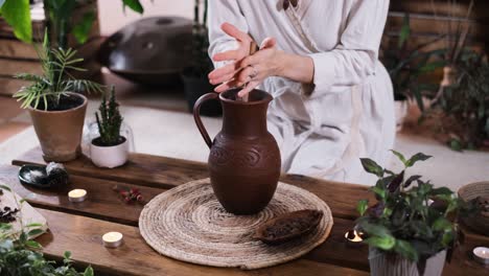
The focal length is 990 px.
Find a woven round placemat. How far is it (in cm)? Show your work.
Location: (225, 231)
Opposite edges: (139, 225), (329, 229)
Size in the image = √((329 − 139)² + (229 − 225)²) = 190 px
Actual size ≈ 37.3 cm
Depth = focal length × actual size ÷ size in the image = 990 × 37.3 ÷ 190 = 194.4 cm
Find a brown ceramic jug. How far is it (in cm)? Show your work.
Location: (241, 153)
Opposite edges: (235, 89), (249, 213)
Size in the image = √((249 − 235)² + (213 − 89)²) = 125 px
Actual size ≈ 24.5 cm
Depth = focal length × actual size ÷ size in the image = 990 × 24.5 ÷ 125 = 194.0 cm
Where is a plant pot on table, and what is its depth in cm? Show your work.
Location: (61, 127)
Opposite edges: (53, 161), (69, 92)
Size in the image = √((69 − 53)² + (161 − 92)²) = 71 px
Actual size ≈ 16.1 cm
Depth = focal length × actual size ÷ size in the image = 990 × 16.1 ÷ 71 = 224.5 cm
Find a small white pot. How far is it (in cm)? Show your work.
Location: (110, 155)
Opposite edges: (90, 157), (127, 153)
Size in the image = √((127 − 90)² + (157 − 153)²) = 37 px
Actual size ≈ 8.5 cm
Depth = focal length × actual size ÷ size in the image = 990 × 8.5 ÷ 37 = 227.4 cm
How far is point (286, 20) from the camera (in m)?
2.355
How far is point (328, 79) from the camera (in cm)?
224.3
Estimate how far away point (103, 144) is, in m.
2.253
